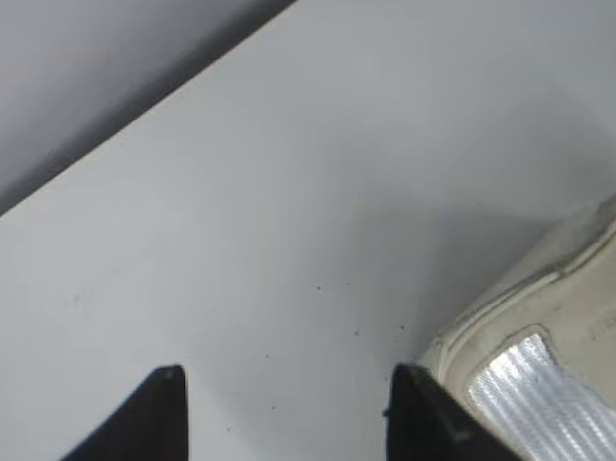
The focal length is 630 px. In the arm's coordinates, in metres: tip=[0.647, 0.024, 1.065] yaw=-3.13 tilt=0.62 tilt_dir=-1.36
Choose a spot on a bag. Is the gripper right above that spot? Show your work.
Bag: at (592, 354)
Where the gripper would land: (342, 405)
Error right in the picture: about 0.110 m
Error up in the picture: about 0.025 m
Picture right, in the arm's axes = (cos(yaw), sin(yaw)) = (cos(-3.13), sin(-3.13)) = (-1.000, -0.012)
Picture up, in the arm's axes = (-sin(yaw), cos(yaw)) = (0.012, -1.000)
Move = error right * picture right + error up * picture up = 0.110 * (-1.000, -0.012) + 0.025 * (0.012, -1.000) = (-0.110, -0.026) m
Target = tip + move = (0.647, 0.024) + (-0.110, -0.026) = (0.537, -0.002) m
Distance to move = sqrt((-0.110)^2 + (-0.026)^2) = 0.113 m
Lined up (within 0.02 m)? 0.113 >= 0.02, so no
